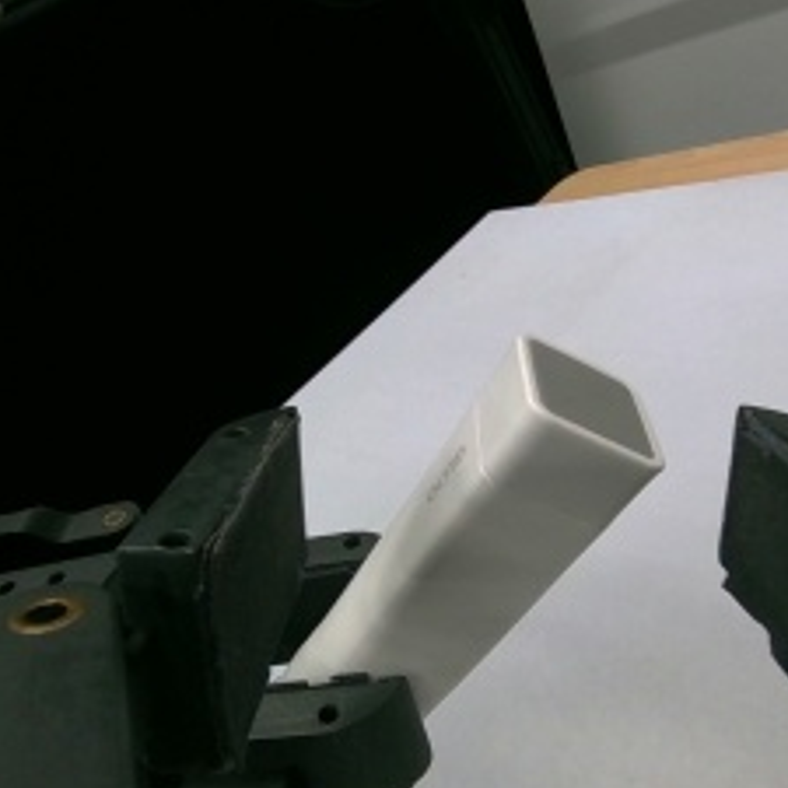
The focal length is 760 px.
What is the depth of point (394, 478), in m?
0.378
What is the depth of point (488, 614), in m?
0.104
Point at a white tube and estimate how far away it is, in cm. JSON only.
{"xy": [548, 464], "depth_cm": 8.8}
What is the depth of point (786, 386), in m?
0.286
